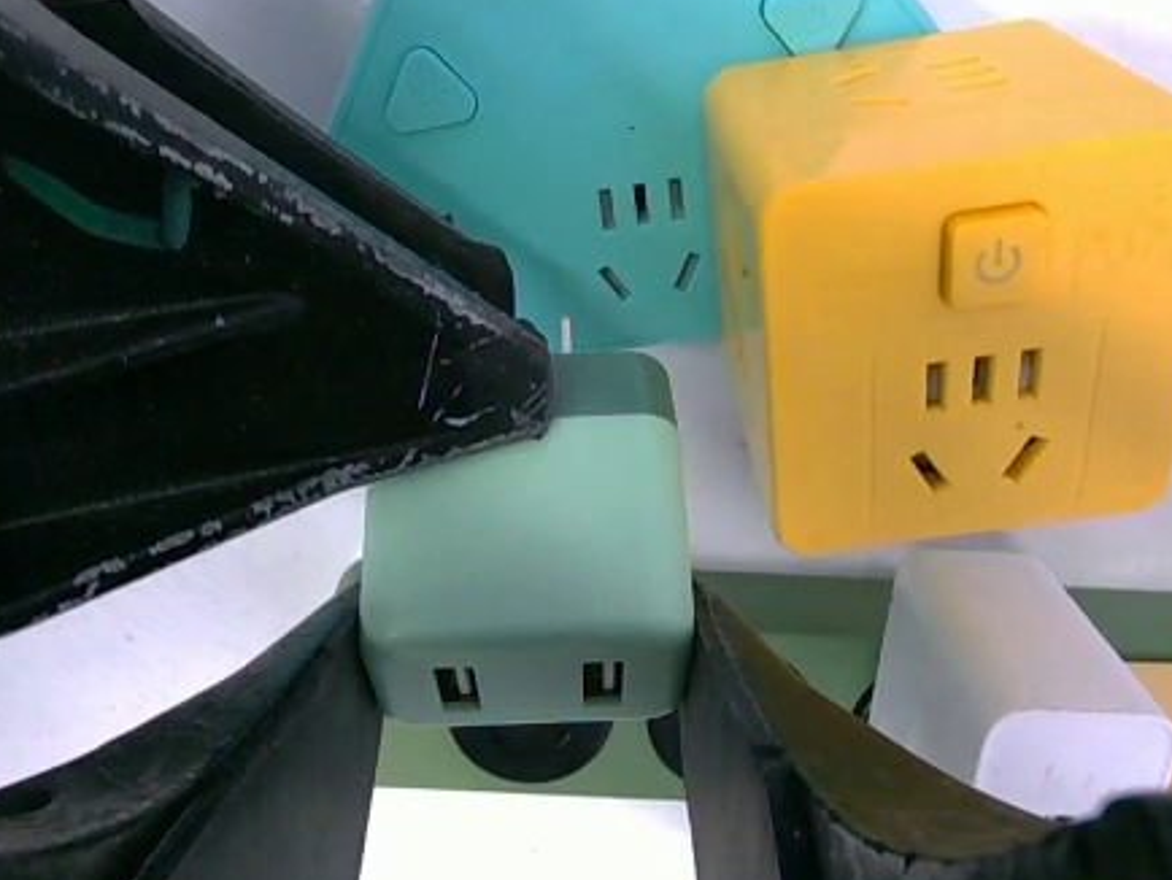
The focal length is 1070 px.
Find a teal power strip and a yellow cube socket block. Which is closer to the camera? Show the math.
Teal power strip: at (538, 55), depth: about 17.8 cm
Yellow cube socket block: at (970, 222), depth: about 13.0 cm
Comparison: 13.0 < 17.8
Answer: yellow cube socket block
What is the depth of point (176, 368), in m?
0.111
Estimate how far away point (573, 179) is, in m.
0.188
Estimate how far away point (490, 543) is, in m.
0.126
